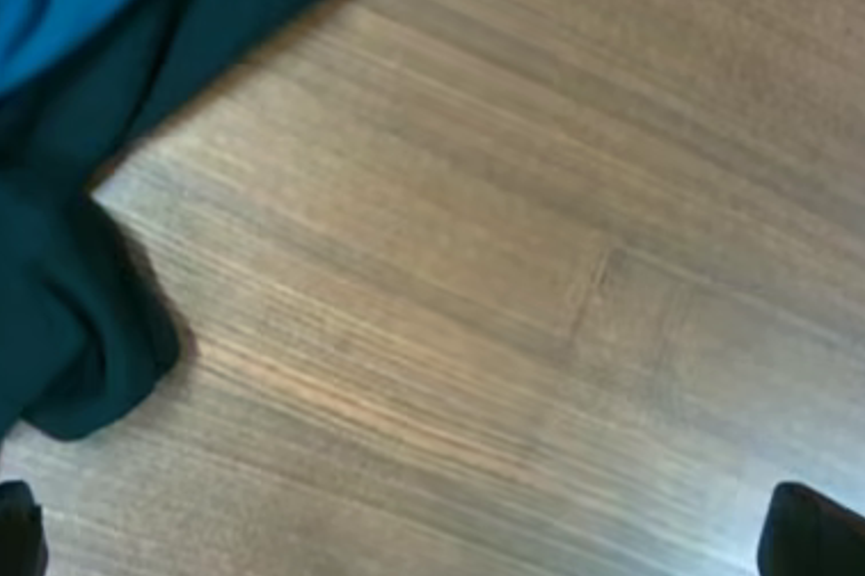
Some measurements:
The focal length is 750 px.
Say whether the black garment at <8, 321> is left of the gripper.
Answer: Yes.
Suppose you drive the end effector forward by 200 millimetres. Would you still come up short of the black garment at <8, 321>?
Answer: No.
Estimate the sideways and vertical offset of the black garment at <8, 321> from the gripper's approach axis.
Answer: Left 103 millimetres and down 27 millimetres.
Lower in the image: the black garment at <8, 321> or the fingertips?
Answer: The fingertips.
